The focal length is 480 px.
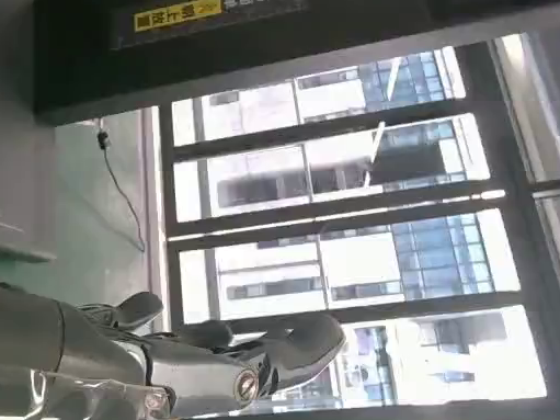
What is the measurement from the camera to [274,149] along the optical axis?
10.952ft

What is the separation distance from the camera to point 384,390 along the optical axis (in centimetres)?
272.2

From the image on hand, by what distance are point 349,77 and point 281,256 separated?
1.359 metres

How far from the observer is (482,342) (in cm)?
271.2

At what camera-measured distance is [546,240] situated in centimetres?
271.7

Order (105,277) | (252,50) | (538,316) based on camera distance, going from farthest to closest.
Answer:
(538,316) > (105,277) > (252,50)

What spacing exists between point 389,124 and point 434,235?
0.777 metres

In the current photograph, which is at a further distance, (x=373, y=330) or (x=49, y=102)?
(x=373, y=330)

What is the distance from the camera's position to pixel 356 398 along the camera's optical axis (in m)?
2.729

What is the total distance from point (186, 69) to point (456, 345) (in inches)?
104.47

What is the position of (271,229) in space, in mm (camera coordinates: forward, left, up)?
(3098, 70, -128)

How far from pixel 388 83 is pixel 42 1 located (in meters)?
3.074

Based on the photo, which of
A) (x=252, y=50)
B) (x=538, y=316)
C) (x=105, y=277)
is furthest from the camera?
(x=538, y=316)

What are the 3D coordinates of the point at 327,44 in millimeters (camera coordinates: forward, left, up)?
(452, -42, 155)

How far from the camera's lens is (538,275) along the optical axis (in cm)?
269.2

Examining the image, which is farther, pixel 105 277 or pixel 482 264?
pixel 482 264

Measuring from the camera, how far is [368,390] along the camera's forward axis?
2.735 meters

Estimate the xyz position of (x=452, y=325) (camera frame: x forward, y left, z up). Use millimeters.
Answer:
(2775, -938, -640)

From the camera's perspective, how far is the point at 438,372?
2707 mm

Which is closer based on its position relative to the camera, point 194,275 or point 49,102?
point 49,102

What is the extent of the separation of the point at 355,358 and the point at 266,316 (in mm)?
575

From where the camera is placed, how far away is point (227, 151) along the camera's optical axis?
132.40 inches

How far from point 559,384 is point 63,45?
9.038 ft
